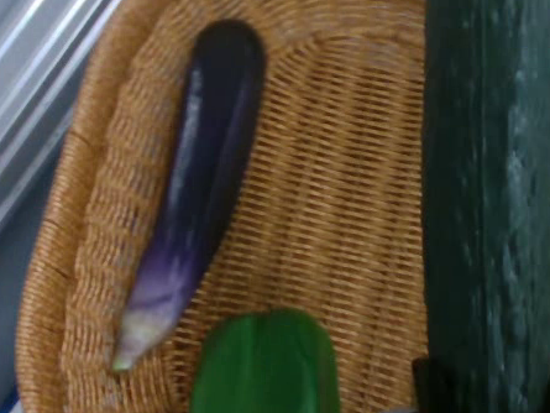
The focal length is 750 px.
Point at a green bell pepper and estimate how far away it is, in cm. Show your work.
Location: (261, 393)
Opposite edges: (189, 400), (338, 387)
Apparent span = sqrt((338 - 189)^2 + (400 - 387)^2) = 150 px
Real span ≈ 7.1 cm
Distance = focal length * real span / apparent span = 750 * 7.1 / 150 = 35.5 cm
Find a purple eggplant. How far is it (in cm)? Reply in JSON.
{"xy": [189, 204], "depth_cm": 39.4}
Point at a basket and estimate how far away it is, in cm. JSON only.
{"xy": [356, 191], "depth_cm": 41.8}
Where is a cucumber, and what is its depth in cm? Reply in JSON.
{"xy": [492, 204], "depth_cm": 15.0}
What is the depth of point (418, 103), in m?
0.426
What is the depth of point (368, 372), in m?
0.393
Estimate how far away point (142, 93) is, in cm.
41.2
